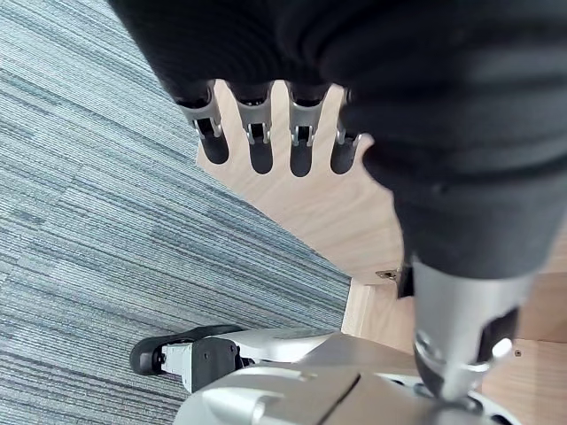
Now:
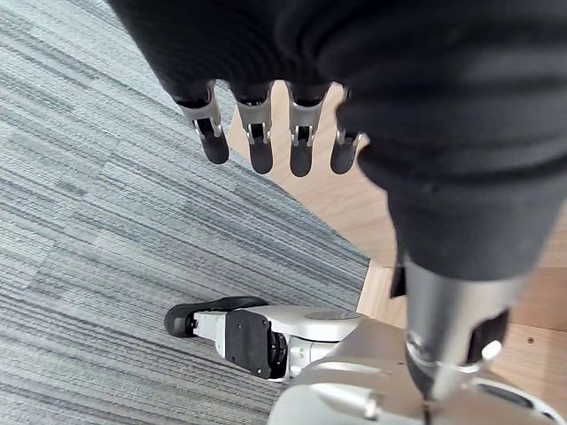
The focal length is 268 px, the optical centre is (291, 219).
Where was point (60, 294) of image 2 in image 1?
[12, 333]
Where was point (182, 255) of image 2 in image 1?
[150, 283]
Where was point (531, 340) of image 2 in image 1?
[518, 353]
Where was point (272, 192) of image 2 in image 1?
[246, 213]
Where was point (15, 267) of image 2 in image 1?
out of view
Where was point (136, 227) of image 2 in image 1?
[99, 256]
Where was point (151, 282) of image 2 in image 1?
[114, 314]
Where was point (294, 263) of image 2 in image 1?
[273, 286]
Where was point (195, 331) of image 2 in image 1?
[163, 367]
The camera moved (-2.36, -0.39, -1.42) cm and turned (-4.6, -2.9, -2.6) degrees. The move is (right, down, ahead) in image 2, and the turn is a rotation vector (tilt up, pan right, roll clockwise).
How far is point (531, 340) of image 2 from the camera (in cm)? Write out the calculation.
Same point in image 1: (518, 353)
Lens distortion: small
With the camera's turn undone = (518, 353) rotated by (4.6, 2.9, 2.6) degrees = (527, 343)
Parallax in x = 527 - 531 = -4 px, too small to triangulate
Depth by eye ≈ 60.3 cm
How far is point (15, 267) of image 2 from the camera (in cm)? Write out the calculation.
Same point in image 1: out of view, so can't triangulate
Depth by eye ≈ 43.2 cm
